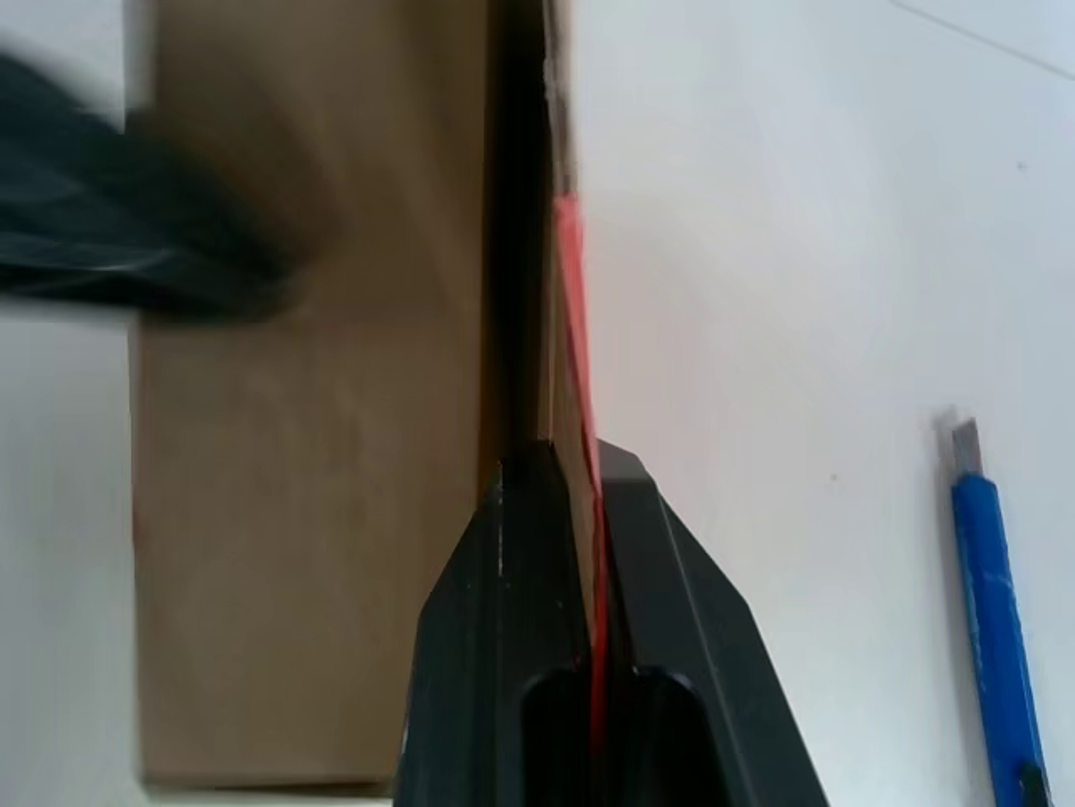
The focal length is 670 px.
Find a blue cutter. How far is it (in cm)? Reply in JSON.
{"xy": [995, 626], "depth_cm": 21.0}
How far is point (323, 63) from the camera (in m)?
0.109
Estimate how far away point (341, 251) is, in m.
0.108
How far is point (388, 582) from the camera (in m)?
0.104
